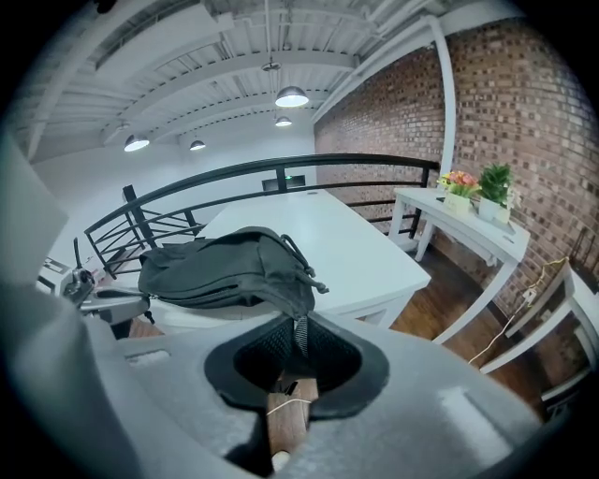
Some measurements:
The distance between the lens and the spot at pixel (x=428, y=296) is 0.90 m.
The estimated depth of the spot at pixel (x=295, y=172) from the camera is 5.71 m.
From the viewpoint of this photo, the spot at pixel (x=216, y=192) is 5.15 m away.
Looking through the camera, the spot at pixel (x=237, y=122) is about 4.18 m away.
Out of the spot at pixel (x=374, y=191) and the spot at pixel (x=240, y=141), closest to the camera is the spot at pixel (x=374, y=191).
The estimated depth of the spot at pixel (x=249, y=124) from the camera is 4.35 m.
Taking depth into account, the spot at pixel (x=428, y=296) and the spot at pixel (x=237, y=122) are 6.91 m apart.
